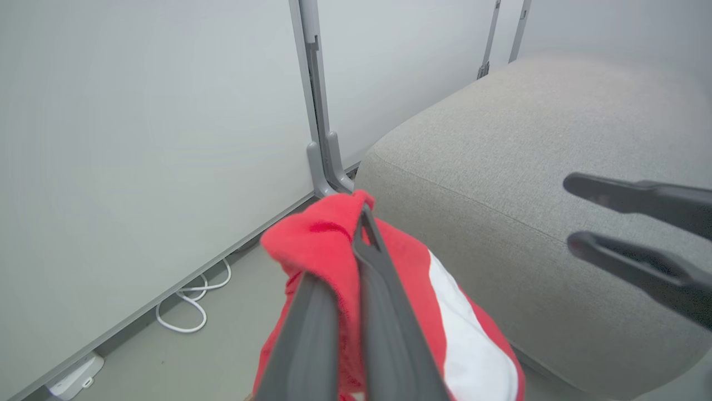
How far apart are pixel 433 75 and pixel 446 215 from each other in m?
0.860

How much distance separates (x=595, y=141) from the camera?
1.471 feet

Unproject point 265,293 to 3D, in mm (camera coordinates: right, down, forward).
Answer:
(-233, 256, 687)

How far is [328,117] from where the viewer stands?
78.7 cm

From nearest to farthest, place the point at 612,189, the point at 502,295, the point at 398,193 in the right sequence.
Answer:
the point at 612,189 → the point at 502,295 → the point at 398,193

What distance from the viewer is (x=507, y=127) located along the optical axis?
505 mm

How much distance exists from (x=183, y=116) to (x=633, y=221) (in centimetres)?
72.1

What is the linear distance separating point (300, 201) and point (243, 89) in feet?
1.226

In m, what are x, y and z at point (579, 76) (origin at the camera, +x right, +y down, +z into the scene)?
(0.586, -0.306, 0.692)

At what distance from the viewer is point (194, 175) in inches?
22.24

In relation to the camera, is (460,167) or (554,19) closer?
(460,167)

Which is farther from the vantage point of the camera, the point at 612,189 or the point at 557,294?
the point at 557,294

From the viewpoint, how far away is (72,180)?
16.36 inches

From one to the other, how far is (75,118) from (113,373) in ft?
1.762

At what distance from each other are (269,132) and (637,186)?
0.657m

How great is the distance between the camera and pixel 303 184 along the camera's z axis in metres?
0.821

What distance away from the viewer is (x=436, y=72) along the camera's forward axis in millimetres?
1107

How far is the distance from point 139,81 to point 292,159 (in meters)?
0.374

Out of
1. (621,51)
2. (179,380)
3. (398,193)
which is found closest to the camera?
(398,193)

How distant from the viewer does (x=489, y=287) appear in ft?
1.368

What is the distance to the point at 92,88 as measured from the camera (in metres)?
0.393

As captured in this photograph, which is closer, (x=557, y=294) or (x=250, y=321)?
(x=557, y=294)

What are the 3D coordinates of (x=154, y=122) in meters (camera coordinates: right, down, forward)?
(-0.361, -0.126, 0.474)
